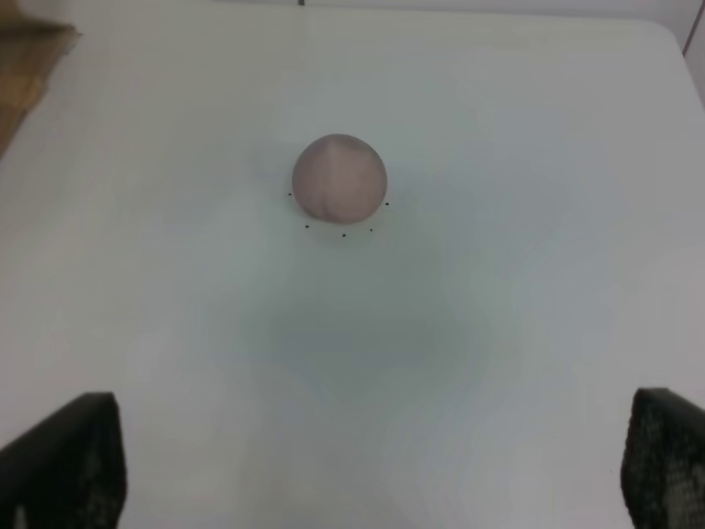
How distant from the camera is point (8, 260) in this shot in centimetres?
47.1

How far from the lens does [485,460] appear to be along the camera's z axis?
0.388m

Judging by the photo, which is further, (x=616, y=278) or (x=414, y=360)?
(x=616, y=278)

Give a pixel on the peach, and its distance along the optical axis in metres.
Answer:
[339,179], 0.472 metres

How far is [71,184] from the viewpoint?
522mm

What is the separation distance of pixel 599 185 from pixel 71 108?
1.467 ft

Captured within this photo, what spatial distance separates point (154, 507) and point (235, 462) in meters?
0.047

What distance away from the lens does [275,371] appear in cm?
42.1

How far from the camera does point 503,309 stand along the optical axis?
18.06 inches

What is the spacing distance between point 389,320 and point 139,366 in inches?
6.38

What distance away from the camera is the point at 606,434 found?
40.2 cm

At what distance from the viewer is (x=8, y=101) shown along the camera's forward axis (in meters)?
0.545

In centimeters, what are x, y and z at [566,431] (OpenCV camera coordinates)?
(12.6, 9.9, 40.2)

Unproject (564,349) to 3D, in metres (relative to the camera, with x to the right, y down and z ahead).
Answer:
(0.136, 0.055, 0.439)

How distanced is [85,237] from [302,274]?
16.0cm

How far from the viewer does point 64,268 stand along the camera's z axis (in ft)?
1.535

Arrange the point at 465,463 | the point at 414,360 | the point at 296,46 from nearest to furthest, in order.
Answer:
the point at 465,463 → the point at 414,360 → the point at 296,46
